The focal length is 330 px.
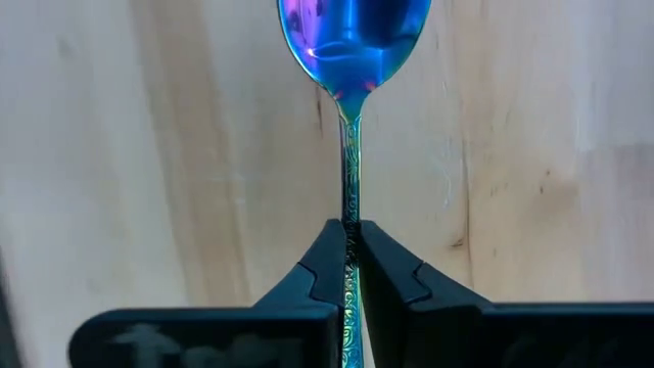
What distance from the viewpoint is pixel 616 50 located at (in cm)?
12.3

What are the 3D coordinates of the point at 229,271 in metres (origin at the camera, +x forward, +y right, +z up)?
(0.132, -0.038, -0.035)

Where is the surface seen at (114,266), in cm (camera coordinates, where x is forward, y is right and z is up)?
(13.1, -8.4, -3.3)

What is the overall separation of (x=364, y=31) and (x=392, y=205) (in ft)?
0.210

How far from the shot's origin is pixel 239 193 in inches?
5.05

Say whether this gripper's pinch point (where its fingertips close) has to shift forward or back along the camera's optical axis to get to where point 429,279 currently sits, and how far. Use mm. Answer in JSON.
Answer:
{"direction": "back", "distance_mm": 40}

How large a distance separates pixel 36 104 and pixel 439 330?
0.511 feet

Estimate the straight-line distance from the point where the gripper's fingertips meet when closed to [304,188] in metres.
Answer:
0.031

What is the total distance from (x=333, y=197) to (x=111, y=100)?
9.1cm

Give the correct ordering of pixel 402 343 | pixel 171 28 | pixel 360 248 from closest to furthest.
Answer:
pixel 402 343 → pixel 360 248 → pixel 171 28

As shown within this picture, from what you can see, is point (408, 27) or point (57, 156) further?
point (57, 156)

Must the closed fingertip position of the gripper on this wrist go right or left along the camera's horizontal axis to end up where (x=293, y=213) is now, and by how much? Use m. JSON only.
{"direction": "left", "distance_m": 0.023}

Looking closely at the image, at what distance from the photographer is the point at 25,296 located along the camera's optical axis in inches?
5.22

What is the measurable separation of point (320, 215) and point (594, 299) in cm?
11.5

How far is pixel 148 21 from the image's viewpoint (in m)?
0.122

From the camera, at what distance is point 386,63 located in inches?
3.89

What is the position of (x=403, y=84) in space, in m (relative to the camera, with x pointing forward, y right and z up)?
(0.124, 0.029, 0.036)

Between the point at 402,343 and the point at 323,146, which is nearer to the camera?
the point at 402,343

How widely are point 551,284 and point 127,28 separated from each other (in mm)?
191

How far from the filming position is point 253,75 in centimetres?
12.4

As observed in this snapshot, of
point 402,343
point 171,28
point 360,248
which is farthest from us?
point 171,28

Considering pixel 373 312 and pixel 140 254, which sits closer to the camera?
pixel 373 312

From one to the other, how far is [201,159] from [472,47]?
11.0cm

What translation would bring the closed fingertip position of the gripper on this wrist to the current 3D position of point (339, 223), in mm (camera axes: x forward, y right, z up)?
(-5, -6, 6)

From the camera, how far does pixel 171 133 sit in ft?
0.413

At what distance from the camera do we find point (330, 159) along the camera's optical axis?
12.7cm

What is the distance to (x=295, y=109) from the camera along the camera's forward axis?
0.410 feet
